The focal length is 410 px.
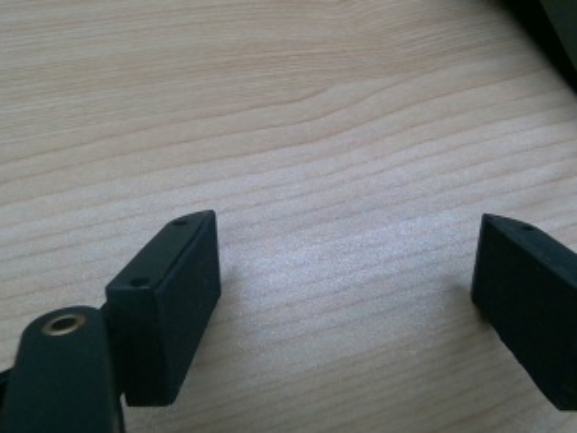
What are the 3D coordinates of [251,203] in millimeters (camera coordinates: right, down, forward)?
(-11, -4, 122)

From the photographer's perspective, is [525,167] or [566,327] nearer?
[566,327]

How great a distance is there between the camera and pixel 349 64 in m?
0.149

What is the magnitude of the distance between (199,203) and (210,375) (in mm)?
49

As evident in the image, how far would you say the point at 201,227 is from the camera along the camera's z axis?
0.088 meters

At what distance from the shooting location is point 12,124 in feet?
0.455

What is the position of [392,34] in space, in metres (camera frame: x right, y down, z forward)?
(0.041, -0.071, 0.156)

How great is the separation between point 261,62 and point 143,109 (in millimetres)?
45

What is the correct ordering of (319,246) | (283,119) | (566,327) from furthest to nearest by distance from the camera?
(283,119), (319,246), (566,327)

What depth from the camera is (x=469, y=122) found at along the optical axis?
0.441 feet

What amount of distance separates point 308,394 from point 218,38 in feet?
0.429

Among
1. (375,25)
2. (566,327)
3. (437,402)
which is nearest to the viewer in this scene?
(566,327)

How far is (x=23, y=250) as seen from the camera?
4.59 inches

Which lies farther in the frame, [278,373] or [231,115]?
[231,115]

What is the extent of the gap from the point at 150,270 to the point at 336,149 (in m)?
0.077

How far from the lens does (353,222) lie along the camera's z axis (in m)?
0.118

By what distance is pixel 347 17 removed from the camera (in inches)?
6.38

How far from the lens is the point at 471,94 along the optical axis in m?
0.141

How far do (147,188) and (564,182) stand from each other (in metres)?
0.129

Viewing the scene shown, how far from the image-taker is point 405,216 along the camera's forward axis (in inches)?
4.66

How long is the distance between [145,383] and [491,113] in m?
0.132

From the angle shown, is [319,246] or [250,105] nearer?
[319,246]

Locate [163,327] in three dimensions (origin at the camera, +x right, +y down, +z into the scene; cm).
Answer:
(-2.1, 1.8, 6.9)
